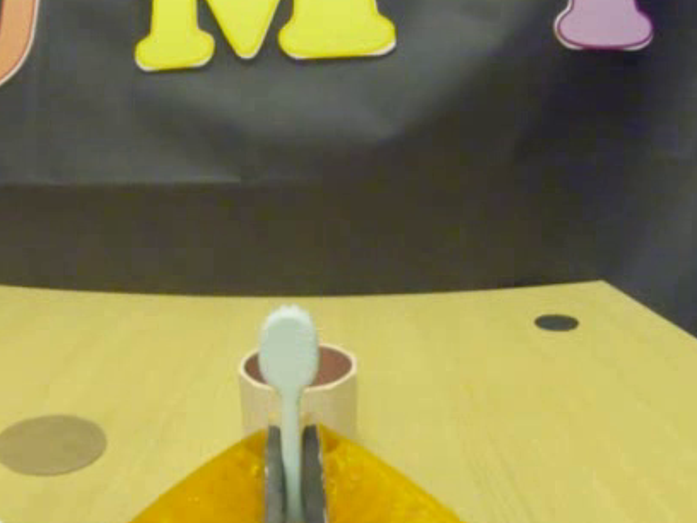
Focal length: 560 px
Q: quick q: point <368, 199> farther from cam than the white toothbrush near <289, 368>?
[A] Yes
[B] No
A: A
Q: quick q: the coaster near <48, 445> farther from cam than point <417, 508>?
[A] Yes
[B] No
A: A
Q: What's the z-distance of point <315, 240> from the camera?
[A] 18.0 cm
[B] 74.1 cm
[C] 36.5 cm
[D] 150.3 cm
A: B
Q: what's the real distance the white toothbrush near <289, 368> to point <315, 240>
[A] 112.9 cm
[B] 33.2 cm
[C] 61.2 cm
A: C
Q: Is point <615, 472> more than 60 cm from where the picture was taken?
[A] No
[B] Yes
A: A
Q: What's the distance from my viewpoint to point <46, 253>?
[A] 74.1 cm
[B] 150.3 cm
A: A
